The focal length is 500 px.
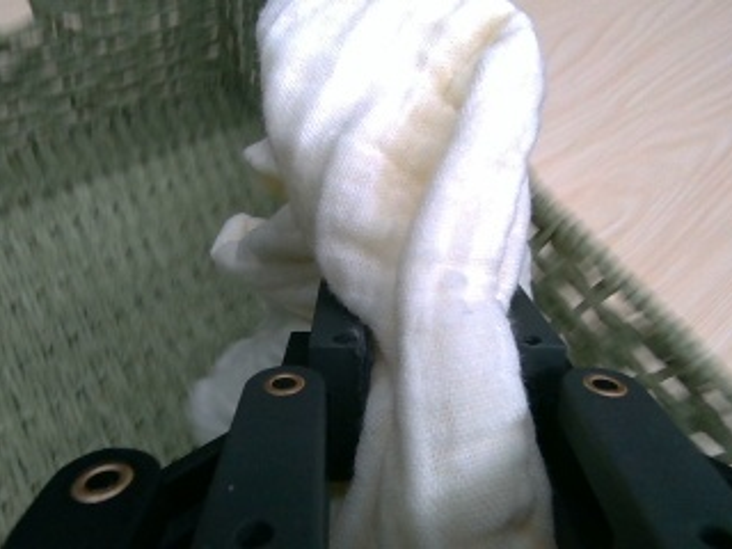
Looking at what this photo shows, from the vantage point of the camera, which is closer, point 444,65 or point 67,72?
point 444,65

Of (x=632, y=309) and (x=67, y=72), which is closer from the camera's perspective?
(x=632, y=309)

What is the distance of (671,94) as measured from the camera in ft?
1.239

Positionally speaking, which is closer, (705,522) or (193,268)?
(705,522)

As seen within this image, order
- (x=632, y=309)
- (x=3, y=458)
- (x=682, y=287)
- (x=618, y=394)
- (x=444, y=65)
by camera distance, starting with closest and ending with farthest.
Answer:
(x=618, y=394), (x=444, y=65), (x=632, y=309), (x=3, y=458), (x=682, y=287)

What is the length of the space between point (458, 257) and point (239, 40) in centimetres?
23.3

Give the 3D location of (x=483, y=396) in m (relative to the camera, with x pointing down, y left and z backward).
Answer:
(0.017, -0.017, -0.070)

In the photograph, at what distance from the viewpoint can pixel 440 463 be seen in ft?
0.222

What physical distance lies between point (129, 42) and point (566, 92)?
0.289 metres

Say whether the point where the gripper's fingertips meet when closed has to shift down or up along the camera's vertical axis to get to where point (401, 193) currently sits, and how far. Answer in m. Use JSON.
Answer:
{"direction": "up", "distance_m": 0.021}

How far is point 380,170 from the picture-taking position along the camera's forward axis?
0.092m

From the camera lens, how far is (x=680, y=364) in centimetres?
13.2

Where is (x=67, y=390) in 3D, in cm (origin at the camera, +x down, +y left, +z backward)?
(5.0, 12.8, -21.3)

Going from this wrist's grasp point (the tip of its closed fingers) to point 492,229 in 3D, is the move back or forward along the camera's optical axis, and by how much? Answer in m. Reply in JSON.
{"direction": "back", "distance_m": 0.029}

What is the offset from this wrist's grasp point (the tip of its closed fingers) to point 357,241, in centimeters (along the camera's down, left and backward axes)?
(-1.2, 1.3, 2.3)

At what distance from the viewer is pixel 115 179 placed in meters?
0.264

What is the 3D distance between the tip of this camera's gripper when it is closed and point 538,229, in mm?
61

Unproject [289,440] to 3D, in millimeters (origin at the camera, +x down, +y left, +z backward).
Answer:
(20, 9, -61)

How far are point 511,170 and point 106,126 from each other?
0.264 meters

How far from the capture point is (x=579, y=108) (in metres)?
0.353

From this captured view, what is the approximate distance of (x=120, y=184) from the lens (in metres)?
0.263

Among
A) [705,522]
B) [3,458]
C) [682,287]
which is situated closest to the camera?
[705,522]

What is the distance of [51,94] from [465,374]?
0.878 feet

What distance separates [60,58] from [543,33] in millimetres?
338

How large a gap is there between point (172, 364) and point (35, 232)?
0.100 metres

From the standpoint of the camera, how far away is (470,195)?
0.084m

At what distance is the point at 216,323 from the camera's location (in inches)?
9.29
